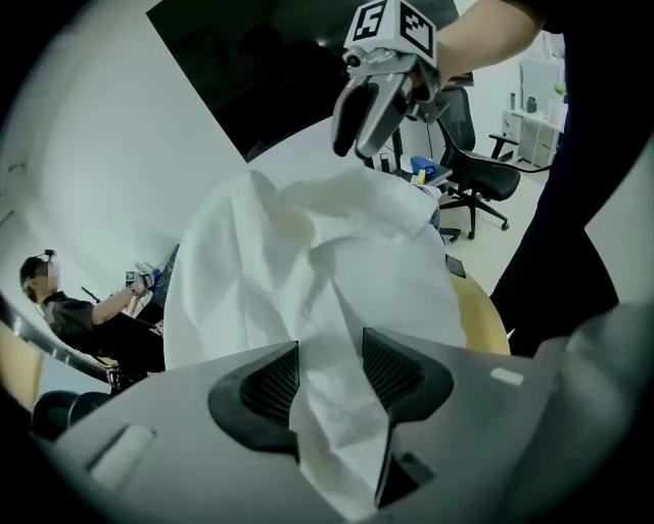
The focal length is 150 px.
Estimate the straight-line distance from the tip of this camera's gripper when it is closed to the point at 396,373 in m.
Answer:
0.06

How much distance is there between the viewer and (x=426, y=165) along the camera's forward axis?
58.9cm

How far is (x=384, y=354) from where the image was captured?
68 mm

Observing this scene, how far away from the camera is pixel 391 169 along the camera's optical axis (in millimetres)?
634

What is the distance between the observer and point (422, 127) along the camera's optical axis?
2.606ft

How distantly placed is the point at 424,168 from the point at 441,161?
51.4cm

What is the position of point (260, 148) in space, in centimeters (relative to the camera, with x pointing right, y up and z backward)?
(-21.2, 33.6, -39.8)

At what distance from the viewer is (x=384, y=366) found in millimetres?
67

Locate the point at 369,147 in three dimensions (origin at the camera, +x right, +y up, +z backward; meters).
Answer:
(0.042, 0.111, -0.135)

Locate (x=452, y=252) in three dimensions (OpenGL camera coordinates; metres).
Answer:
(0.910, 0.036, -0.957)

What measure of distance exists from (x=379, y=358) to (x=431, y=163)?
87.9cm

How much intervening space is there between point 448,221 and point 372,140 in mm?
1372

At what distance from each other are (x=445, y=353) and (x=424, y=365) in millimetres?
12

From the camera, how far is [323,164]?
879 millimetres

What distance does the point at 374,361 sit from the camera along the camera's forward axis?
3.04 inches

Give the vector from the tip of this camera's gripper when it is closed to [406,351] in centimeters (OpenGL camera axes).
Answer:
(2.7, 1.1, 5.2)

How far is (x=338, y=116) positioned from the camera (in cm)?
14.9

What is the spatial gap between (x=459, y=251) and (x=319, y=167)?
45.22 inches

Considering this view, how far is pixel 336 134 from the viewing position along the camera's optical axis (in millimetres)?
156

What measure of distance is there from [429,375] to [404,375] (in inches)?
0.63
